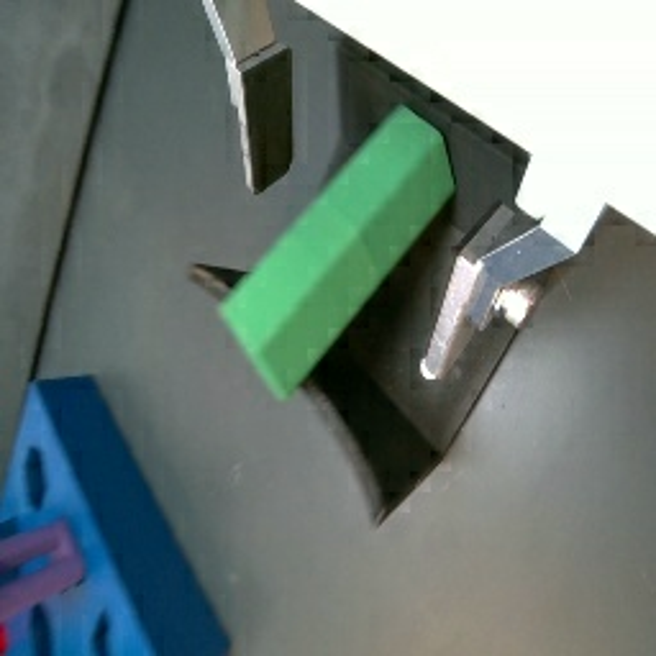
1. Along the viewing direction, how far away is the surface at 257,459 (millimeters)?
266
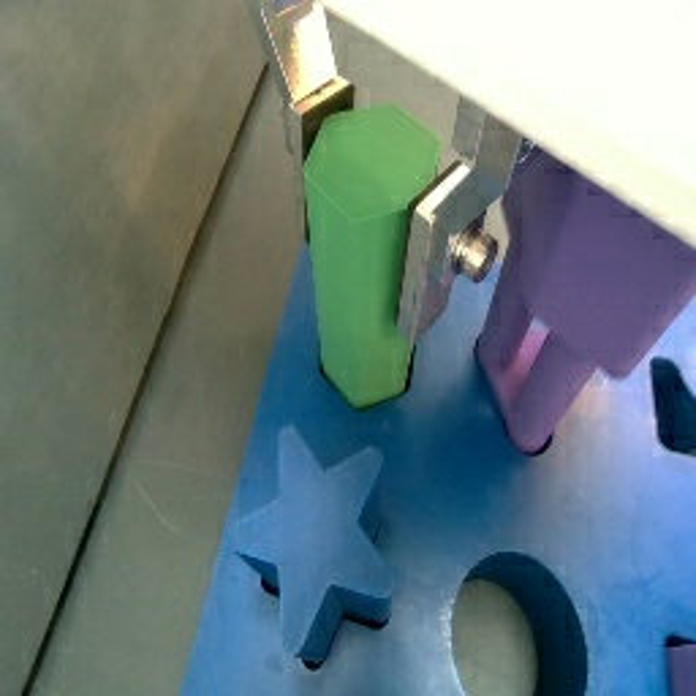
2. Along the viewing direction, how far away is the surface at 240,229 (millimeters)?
289
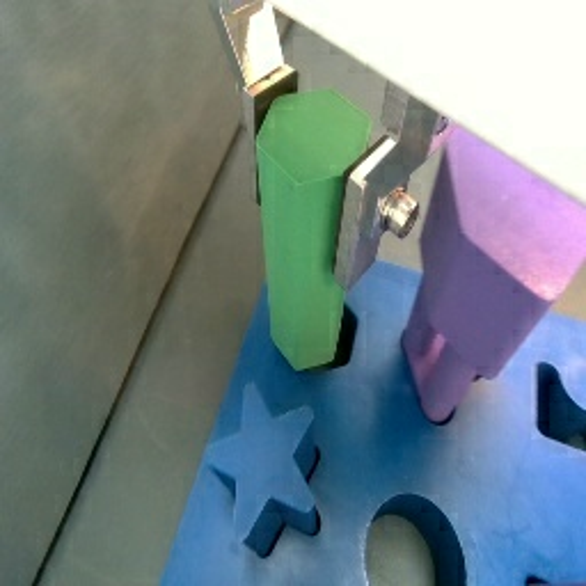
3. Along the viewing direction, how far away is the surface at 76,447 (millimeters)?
229
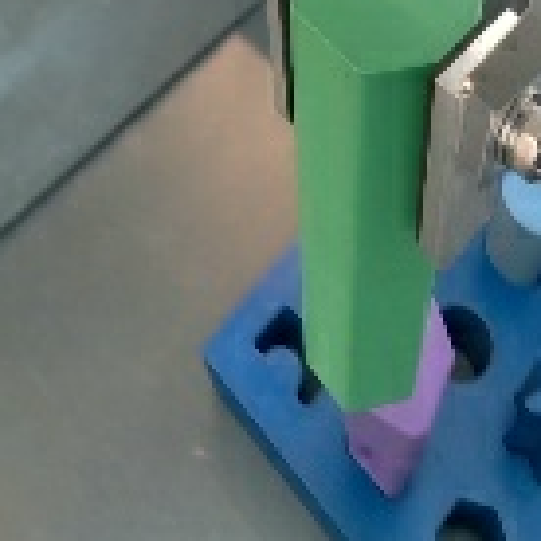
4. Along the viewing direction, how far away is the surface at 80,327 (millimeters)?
478
